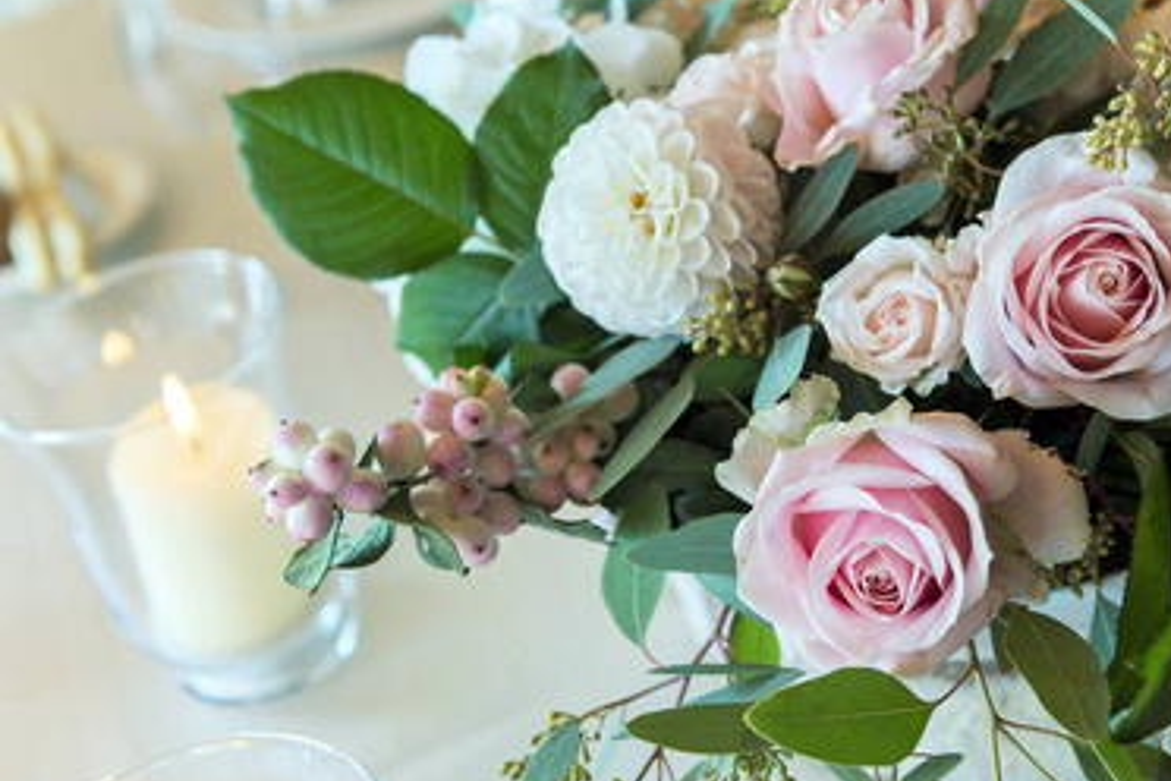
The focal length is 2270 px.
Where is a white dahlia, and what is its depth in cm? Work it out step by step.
Pixel: (656, 215)
Endpoints: (558, 278), (757, 152)
Span in the image = √((757 - 558)² + (278 - 152)²) = 236 px
Actual span ≈ 5.7 cm
Distance = focal length · actual span / span in the image = 2270 · 5.7 / 236 = 54.8 cm
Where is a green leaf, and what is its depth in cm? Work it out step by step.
Pixel: (1147, 581)
Endpoints: (1125, 703), (1163, 461)
Span in the image = √((1163 - 1125)² + (703 - 461)²) = 245 px
Actual span ≈ 5.5 cm
Distance = focal length · actual span / span in the image = 2270 · 5.5 / 245 = 51.0 cm
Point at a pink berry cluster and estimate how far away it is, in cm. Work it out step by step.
Pixel: (448, 461)
Endpoints: (256, 489), (637, 407)
Span in the image = √((637 - 256)² + (489 - 407)²) = 390 px
Actual span ≈ 9.3 cm
Distance = focal length · actual span / span in the image = 2270 · 9.3 / 390 = 54.1 cm
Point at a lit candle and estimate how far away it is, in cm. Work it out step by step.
Pixel: (203, 521)
Endpoints: (174, 379), (228, 653)
Span in the image = √((228 - 174)² + (653 - 379)²) = 279 px
Actual span ≈ 8.2 cm
Distance = focal length · actual span / span in the image = 2270 · 8.2 / 279 = 66.7 cm
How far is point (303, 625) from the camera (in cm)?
69.4
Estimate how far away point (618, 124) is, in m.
0.557
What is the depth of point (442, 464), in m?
0.536
